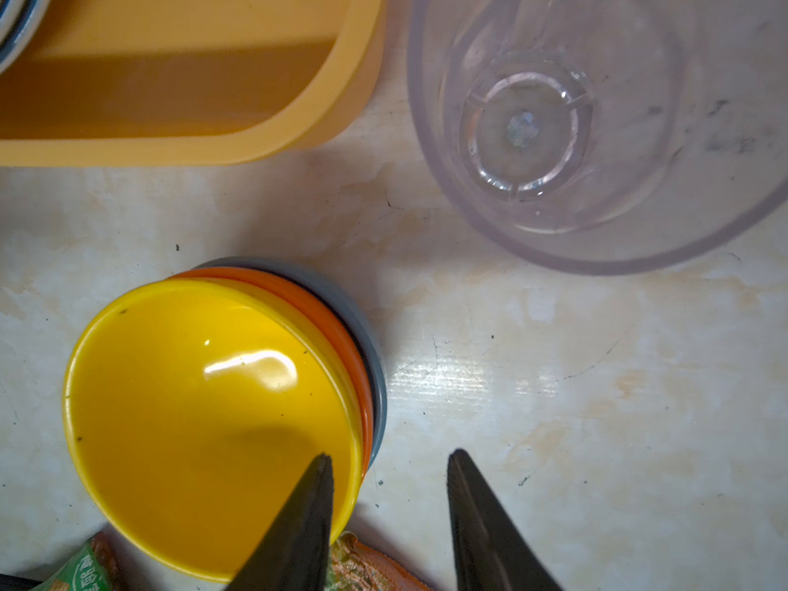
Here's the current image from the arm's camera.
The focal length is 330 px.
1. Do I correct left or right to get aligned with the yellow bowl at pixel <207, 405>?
Left
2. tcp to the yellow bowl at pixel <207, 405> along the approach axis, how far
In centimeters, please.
4.9 cm
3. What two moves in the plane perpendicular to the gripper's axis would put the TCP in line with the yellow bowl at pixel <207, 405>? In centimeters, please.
8.1 cm left, then 2.6 cm down
